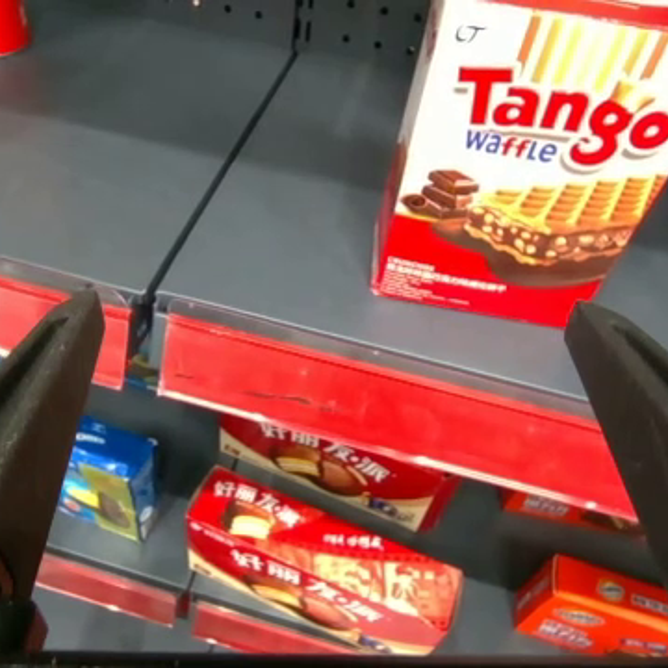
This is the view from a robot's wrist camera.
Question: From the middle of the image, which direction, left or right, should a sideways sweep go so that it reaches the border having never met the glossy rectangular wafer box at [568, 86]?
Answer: left

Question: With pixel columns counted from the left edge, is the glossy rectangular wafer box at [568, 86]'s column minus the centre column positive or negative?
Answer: positive

